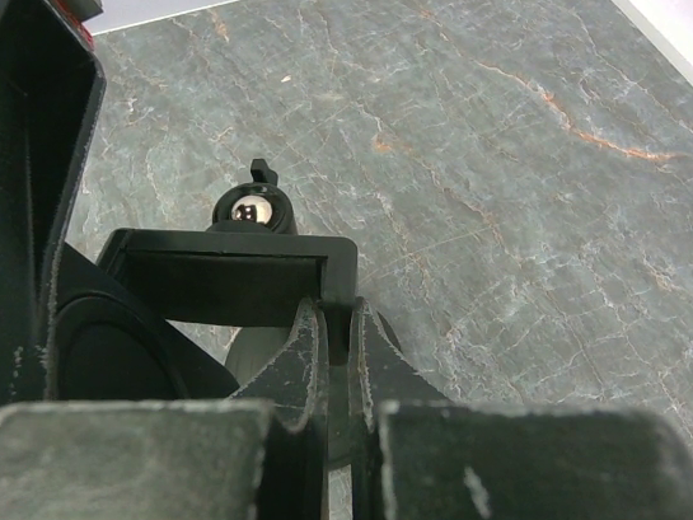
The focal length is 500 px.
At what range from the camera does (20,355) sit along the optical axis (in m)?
0.07

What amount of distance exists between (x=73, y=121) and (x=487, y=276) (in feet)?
0.94

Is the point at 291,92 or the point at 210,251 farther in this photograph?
the point at 291,92

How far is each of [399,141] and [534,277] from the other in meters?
0.15

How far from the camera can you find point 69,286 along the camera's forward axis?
0.354 feet

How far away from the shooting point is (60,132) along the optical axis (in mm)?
96

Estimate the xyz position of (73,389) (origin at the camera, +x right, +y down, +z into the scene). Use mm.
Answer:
(-55, 26, 101)

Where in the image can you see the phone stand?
(248, 211)

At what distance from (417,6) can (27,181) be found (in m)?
0.49

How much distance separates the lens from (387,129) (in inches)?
16.34

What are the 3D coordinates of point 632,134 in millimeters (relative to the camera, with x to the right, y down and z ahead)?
(226, -99, 385)

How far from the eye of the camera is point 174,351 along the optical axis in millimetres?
146

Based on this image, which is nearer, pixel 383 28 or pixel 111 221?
pixel 111 221

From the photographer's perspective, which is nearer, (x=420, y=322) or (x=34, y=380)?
(x=34, y=380)

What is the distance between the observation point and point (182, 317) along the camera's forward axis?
173 mm

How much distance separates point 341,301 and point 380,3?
463mm

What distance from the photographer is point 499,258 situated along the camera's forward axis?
0.34 meters

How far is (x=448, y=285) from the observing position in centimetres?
33.7
